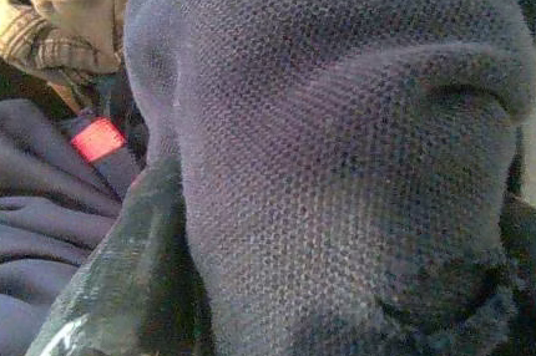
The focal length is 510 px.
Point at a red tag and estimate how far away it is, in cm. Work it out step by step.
Position in the image: (100, 140)
Opposite edges: (81, 155), (115, 128)
Apparent size = √((115 - 81)² + (155 - 128)²) = 43 px
Real size ≈ 1.9 cm
Distance from the camera = focal length · real size / apparent size = 510 · 1.9 / 43 = 22.5 cm
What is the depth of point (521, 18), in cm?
6.9
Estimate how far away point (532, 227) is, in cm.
7.3
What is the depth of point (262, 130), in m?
0.063
